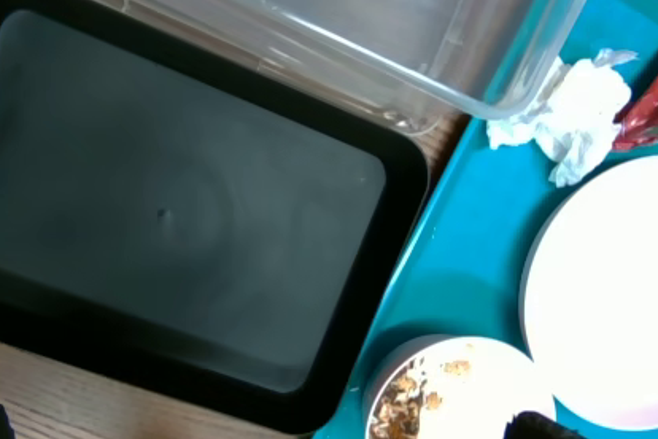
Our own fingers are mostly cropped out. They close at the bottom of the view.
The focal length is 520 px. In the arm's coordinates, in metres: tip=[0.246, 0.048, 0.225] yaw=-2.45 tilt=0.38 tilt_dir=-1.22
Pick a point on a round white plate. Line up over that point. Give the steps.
Round white plate: pixel (646, 287)
Going straight down, the gripper lands at: (210, 266)
Gap right in the image ≈ 0.302 m
Gap up in the image ≈ -0.014 m
Image right, in the arm's axes = (cos(yaw), sin(yaw)) = (cos(-2.45), sin(-2.45)) = (-0.770, -0.638)
Image up, in the arm's axes = (-sin(yaw), cos(yaw)) = (0.638, -0.770)
Move = gap right × image right + gap up × image up = 0.302 × (-0.770, -0.638) + (-0.014) × (0.638, -0.770) = (-0.241, -0.182) m
New position = tip + move = (0.246, 0.048) + (-0.241, -0.182) = (0.005, -0.134) m
Distance to move = √((-0.241)² + (-0.182)²) = 0.302 m
Lined up before the move (within 0.02 m)? 0.302 ≥ 0.02, so no
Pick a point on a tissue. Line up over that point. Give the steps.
Tissue: pixel (568, 120)
Going straight down, the gripper lands at: (210, 266)
Gap right in the image ≈ 0.215 m
Gap up in the image ≈ 0.093 m
Image right, in the arm's axes = (cos(yaw), sin(yaw)) = (cos(-2.45), sin(-2.45)) = (-0.770, -0.638)
Image up, in the arm's axes = (-sin(yaw), cos(yaw)) = (0.638, -0.770)
Move = gap right × image right + gap up × image up = 0.215 × (-0.770, -0.638) + 0.093 × (0.638, -0.770) = (-0.106, -0.209) m
New position = tip + move = (0.246, 0.048) + (-0.106, -0.209) = (0.140, -0.161) m
Distance to move = √((-0.106)² + (-0.209)²) = 0.234 m
Lined up before the move (within 0.02 m)? 0.234 ≥ 0.02, so no
